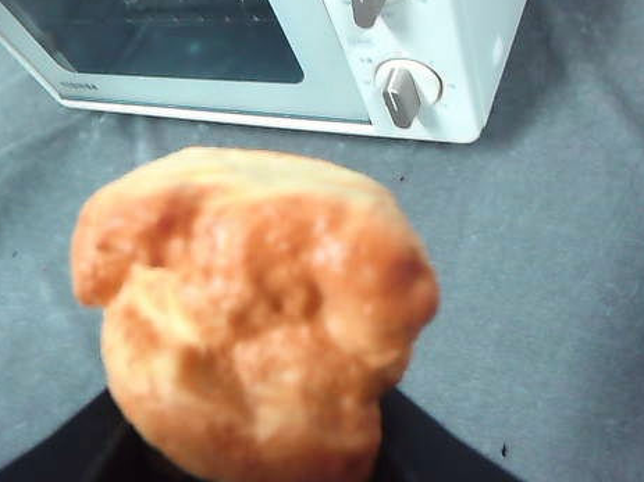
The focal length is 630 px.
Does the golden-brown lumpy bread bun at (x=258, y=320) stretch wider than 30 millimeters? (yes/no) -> yes
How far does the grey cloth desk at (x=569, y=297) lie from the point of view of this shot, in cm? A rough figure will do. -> 33 centimeters
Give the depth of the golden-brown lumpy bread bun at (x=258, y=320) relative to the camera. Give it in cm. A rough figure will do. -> 8 centimeters
